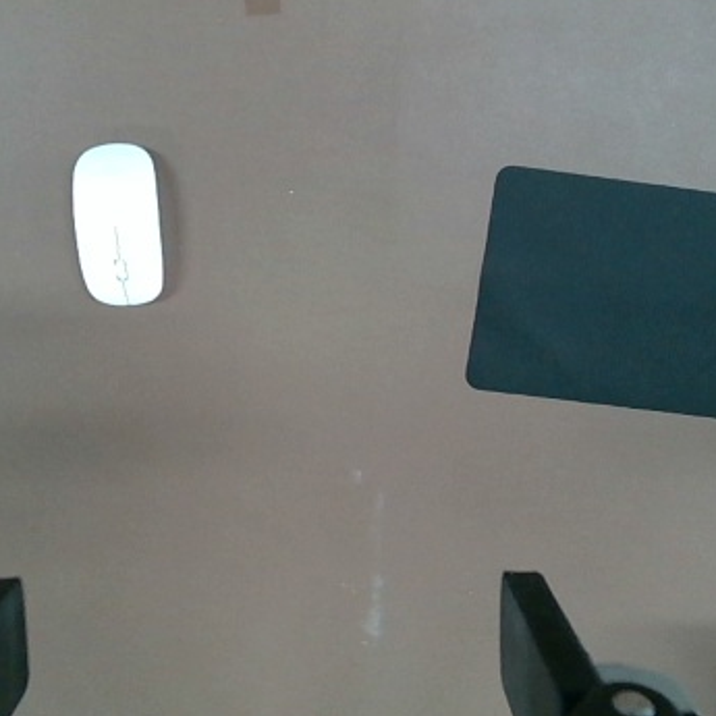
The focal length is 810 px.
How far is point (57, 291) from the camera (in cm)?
57.4
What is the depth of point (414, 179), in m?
0.562
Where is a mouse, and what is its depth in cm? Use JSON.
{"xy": [115, 183], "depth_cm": 55.4}
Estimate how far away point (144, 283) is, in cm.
56.8
